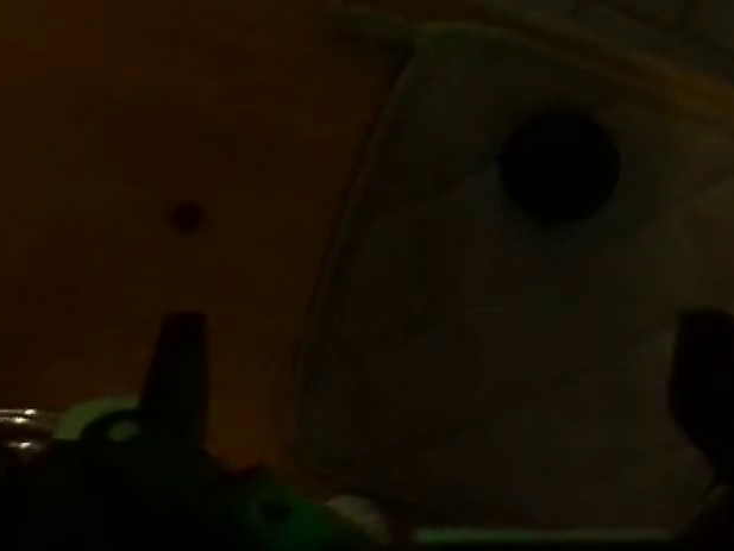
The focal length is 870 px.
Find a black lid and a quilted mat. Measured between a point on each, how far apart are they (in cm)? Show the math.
Black lid: at (562, 166), depth ≈ 36.7 cm
Quilted mat: at (501, 365), depth ≈ 39.4 cm
Difference in the image plane ≈ 9.0 cm
Depth difference = 39.4 − 36.7 = 2.7 cm
Total distance = √(difference in the image plane² + depth difference²) = √(9.0² + 2.7²) = 9.4 cm
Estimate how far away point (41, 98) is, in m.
0.355
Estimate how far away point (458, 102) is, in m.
0.361
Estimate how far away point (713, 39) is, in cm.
126.3
